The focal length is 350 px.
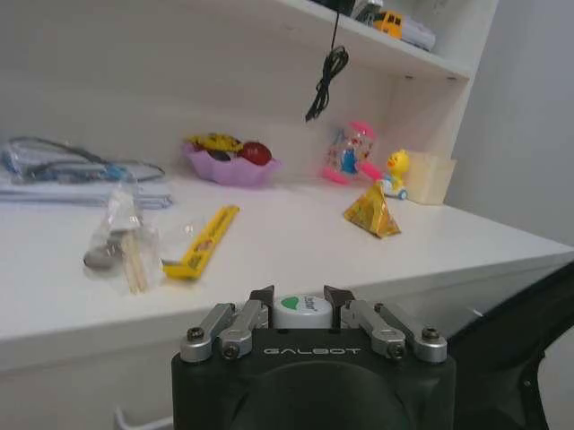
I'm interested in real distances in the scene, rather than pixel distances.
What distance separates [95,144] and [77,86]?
11.0cm

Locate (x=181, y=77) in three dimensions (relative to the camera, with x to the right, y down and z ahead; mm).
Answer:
(-214, -298, 741)

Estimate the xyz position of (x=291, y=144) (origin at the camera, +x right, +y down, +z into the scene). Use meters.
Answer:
(0.022, -0.194, 0.929)

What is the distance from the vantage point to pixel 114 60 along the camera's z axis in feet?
2.198

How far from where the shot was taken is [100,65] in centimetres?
66.1

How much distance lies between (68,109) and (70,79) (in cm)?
5.5

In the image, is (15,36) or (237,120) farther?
(237,120)

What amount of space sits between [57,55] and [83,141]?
155mm

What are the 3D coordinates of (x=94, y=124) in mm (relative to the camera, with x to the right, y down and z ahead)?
(-369, -185, 684)

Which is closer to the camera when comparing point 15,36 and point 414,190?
point 15,36

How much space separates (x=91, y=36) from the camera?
64.1 centimetres

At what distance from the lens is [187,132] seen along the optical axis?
0.782 metres

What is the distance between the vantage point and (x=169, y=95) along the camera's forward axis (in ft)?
2.427

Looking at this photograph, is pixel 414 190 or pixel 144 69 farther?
pixel 414 190

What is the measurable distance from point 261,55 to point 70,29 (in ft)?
1.255

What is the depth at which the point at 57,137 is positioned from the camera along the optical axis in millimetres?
662

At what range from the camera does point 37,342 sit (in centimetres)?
21.3

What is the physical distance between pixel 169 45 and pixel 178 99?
107 millimetres

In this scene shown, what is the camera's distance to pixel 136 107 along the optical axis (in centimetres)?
71.5

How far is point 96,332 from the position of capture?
23.1 cm

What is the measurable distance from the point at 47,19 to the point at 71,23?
1.35 inches
